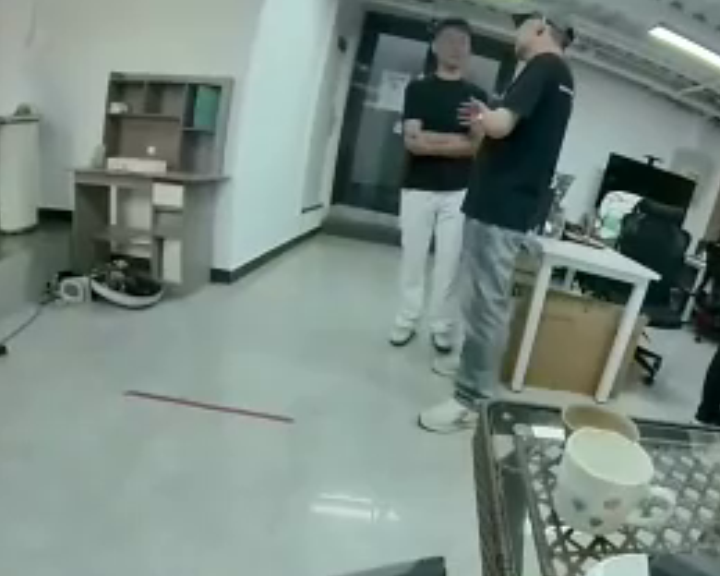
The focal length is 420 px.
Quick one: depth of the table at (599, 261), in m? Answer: approximately 1.766m
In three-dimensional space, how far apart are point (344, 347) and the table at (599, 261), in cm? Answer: approximately 140.2cm
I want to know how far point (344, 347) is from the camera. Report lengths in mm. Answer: approximately 2342mm
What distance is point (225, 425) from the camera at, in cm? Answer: approximately 161.3cm
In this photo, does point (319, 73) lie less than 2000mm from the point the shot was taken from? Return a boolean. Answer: false
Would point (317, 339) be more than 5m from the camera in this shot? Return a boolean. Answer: false
